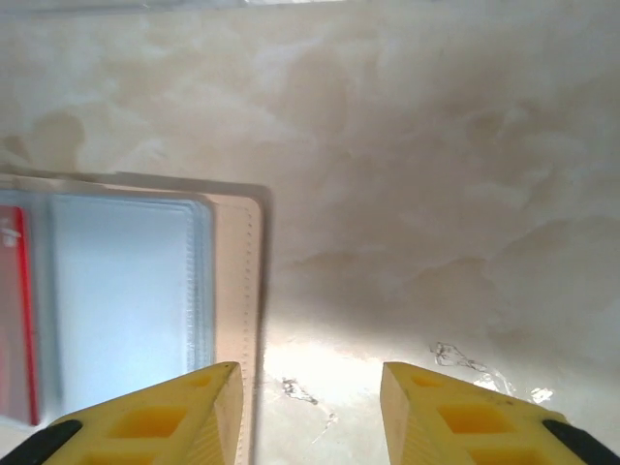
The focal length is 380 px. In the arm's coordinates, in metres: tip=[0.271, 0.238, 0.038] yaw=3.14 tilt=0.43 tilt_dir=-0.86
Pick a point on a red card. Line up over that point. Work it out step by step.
Red card: pixel (17, 357)
Where the gripper would land: (339, 335)
Gap right in the picture ≈ -0.129 m
Gap up in the picture ≈ -0.021 m
Picture right, in the arm's axes = (cos(yaw), sin(yaw)) = (cos(3.14), sin(3.14)) = (-1.000, 0.002)
Picture up, in the arm's axes = (-sin(yaw), cos(yaw)) = (-0.002, -1.000)
Move = gap right * picture right + gap up * picture up = -0.129 * (-1.000, 0.002) + (-0.021) * (-0.002, -1.000) = (0.129, 0.021) m
Target = tip + move = (0.271, 0.238) + (0.129, 0.021) = (0.400, 0.259) m
Length of the move = sqrt(0.129^2 + 0.021^2) = 0.131 m
Already lined up (within 0.02 m)? 0.131 >= 0.02, so no
